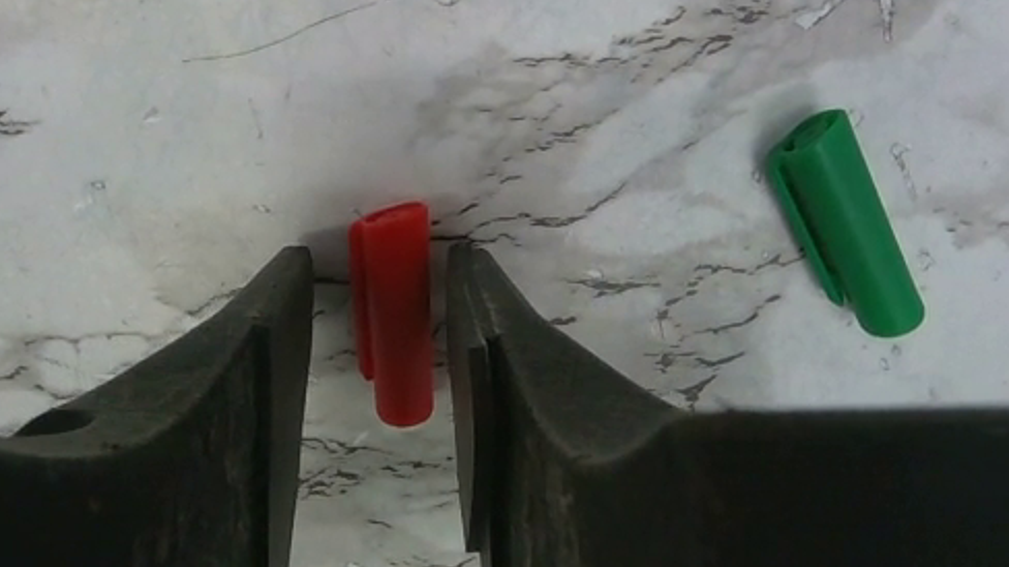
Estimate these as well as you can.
How far off is the green cap @ (x=819, y=174) from whoever took this picture? Report lengths in inches.
5.3 inches.

Is the green cap @ (x=819, y=174)'s width under 1 inch? Answer yes or no.
Yes.

